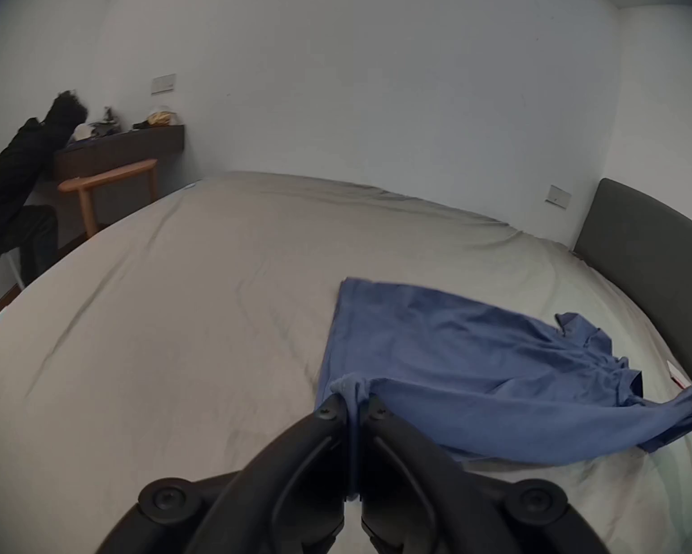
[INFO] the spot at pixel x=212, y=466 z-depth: 0.166 m.
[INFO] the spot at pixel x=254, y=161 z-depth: 1.100 m.
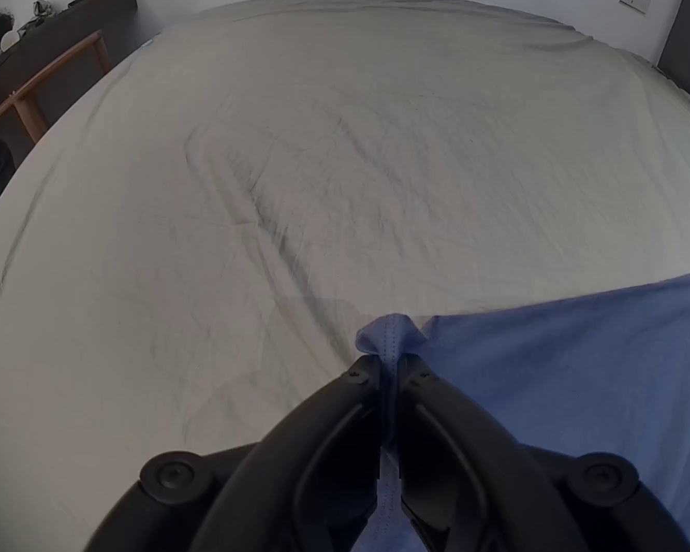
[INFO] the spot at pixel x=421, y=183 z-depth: 0.225 m.
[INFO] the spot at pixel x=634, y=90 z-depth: 0.341 m.
